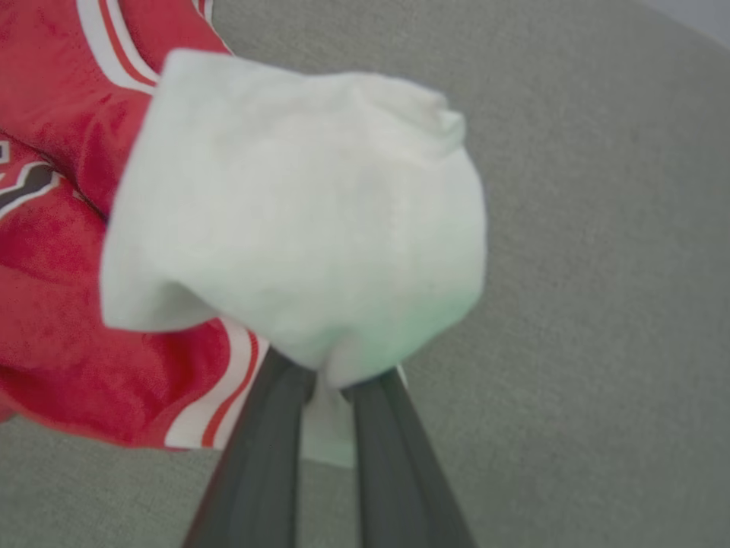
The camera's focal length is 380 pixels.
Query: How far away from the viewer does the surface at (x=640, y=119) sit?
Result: Roughly 24.1 centimeters from the viewpoint.
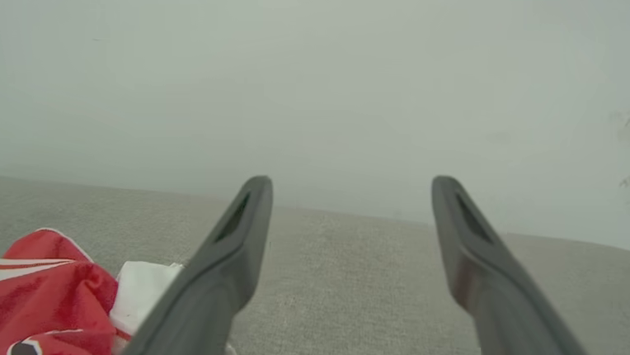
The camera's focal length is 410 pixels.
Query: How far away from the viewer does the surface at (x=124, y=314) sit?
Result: Roughly 25.3 centimeters from the viewpoint.
